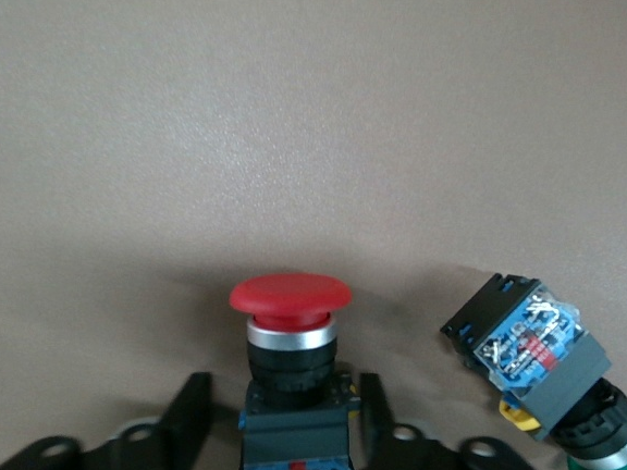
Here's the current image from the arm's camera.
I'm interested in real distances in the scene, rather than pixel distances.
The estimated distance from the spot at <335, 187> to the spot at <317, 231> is 1.7 cm.
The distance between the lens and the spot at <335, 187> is 15.4 cm.
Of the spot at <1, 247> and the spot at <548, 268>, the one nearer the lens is the spot at <1, 247>.
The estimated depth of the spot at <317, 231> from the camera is 15.4 cm.
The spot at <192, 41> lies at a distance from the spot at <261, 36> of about 2.4 cm.
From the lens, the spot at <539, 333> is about 13.7 cm away.
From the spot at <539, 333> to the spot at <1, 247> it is 18.3 cm.
